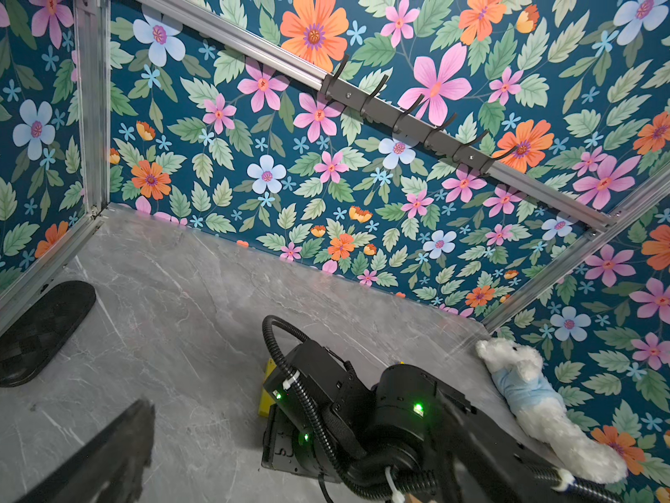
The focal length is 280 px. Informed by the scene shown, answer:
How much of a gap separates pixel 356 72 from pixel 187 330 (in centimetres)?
53.3

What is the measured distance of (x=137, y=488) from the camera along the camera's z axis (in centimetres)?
7.4

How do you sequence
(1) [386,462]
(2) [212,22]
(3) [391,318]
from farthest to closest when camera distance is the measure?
(3) [391,318]
(2) [212,22]
(1) [386,462]

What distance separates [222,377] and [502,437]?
1.448 feet

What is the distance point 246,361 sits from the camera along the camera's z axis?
0.478 meters

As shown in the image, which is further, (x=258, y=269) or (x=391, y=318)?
(x=391, y=318)

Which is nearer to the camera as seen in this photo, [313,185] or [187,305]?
[187,305]

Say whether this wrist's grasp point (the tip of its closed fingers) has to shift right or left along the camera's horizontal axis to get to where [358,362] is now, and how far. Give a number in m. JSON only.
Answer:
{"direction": "right", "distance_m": 0.058}

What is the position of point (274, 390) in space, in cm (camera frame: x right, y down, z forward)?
(-6.0, 12.5, 26.4)

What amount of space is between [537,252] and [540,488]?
0.926m

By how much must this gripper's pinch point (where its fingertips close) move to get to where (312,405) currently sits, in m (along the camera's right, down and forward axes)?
(-0.008, 0.076, 0.152)

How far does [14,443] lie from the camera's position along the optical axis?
265 mm

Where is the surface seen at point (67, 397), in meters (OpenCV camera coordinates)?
(-0.346, 0.177, 0.316)

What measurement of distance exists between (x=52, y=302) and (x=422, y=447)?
1.612 feet

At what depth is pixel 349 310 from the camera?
0.718 meters

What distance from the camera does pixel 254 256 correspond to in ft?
2.272

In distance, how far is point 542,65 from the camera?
562 millimetres

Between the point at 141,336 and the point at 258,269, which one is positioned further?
the point at 258,269

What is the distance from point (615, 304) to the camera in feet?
2.502

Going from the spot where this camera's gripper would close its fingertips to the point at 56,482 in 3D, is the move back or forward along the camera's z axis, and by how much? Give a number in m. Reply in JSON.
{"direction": "back", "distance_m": 0.042}

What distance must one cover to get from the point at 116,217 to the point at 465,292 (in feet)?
3.127

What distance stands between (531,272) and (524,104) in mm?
476

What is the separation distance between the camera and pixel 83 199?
55.4cm

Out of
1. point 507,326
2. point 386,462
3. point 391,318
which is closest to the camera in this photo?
point 386,462

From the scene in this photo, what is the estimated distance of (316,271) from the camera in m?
0.771

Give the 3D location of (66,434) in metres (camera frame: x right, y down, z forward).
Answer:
(-0.324, 0.207, 0.294)

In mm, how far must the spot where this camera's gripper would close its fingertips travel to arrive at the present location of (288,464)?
280
